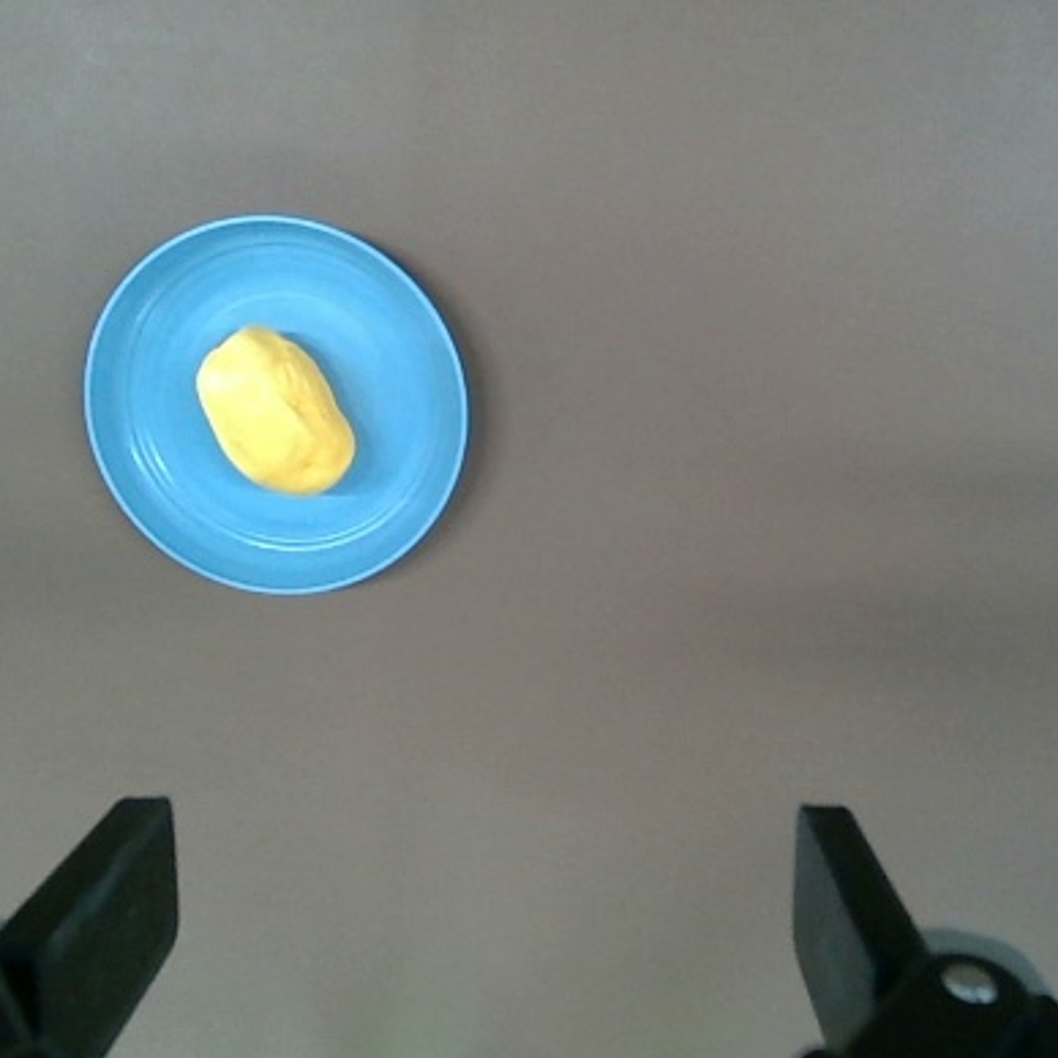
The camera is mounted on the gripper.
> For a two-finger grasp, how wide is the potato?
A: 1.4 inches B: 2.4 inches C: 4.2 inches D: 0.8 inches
B
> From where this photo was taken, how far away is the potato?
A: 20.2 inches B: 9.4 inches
A
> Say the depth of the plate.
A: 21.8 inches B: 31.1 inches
A
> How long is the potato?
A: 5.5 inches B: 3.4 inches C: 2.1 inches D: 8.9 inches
B
